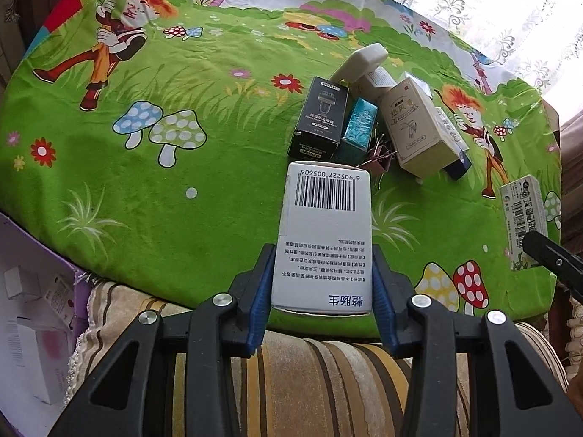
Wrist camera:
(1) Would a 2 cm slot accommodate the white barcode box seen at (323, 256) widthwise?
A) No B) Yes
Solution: A)
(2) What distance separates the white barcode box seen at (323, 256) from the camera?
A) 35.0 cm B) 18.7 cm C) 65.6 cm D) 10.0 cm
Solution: D)
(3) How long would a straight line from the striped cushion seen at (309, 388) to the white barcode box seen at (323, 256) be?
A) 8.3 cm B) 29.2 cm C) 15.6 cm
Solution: A)
